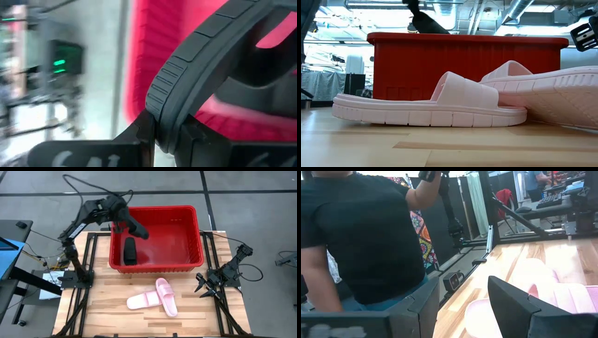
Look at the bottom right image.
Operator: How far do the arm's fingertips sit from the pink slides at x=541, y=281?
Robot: Around 8.5 in.
